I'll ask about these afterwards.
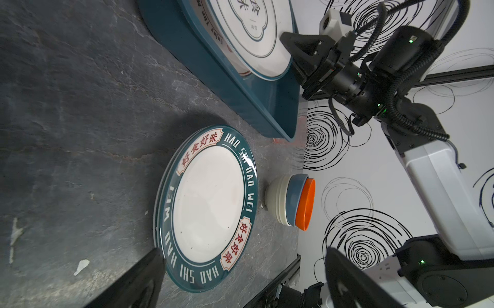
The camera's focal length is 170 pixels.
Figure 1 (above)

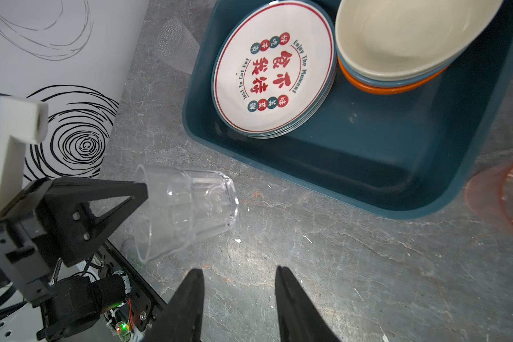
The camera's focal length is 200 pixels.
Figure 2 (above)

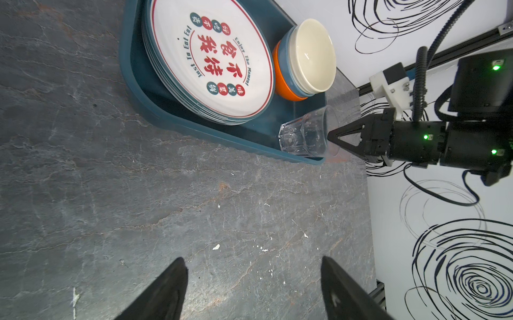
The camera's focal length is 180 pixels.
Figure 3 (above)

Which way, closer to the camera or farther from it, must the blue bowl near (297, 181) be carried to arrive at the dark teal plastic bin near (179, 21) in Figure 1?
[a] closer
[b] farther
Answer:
[a]
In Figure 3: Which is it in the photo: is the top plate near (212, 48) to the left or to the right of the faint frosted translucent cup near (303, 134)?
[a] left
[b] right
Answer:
[a]
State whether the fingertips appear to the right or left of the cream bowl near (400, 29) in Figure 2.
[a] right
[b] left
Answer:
[b]
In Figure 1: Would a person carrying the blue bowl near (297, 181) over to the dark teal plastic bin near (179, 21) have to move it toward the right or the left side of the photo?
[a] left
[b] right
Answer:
[a]
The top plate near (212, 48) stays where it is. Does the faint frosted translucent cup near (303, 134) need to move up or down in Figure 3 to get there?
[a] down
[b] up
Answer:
[b]
